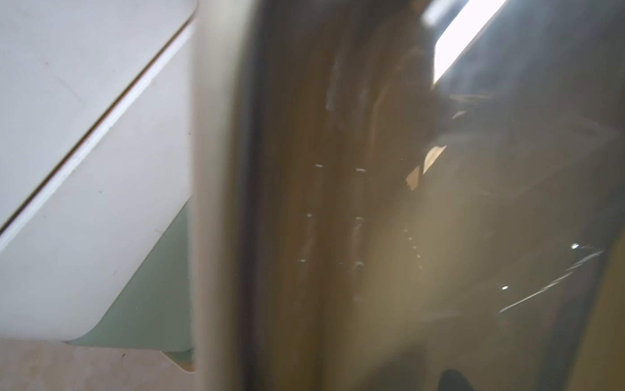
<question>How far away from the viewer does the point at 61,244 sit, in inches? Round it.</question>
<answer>I'd estimate 6 inches.</answer>
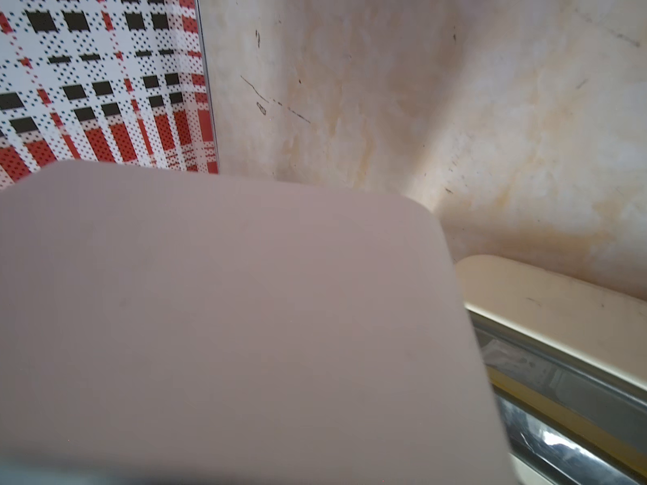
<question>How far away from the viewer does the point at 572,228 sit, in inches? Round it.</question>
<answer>I'd estimate 7 inches.</answer>
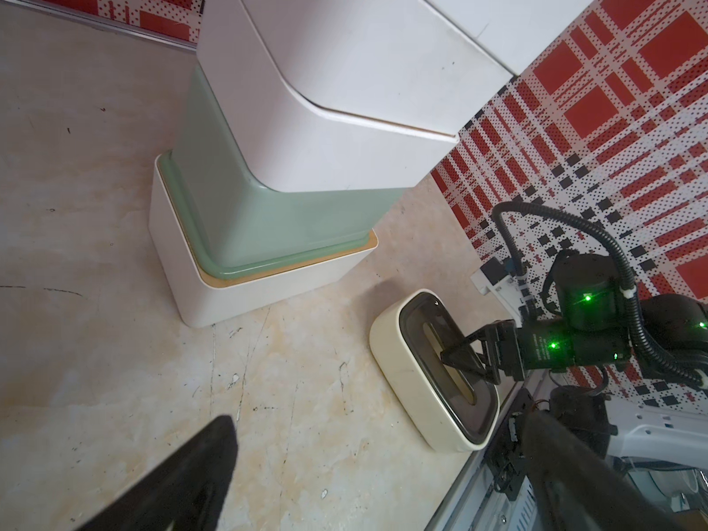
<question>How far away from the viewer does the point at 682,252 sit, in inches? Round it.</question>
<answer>I'd estimate 20 inches.</answer>
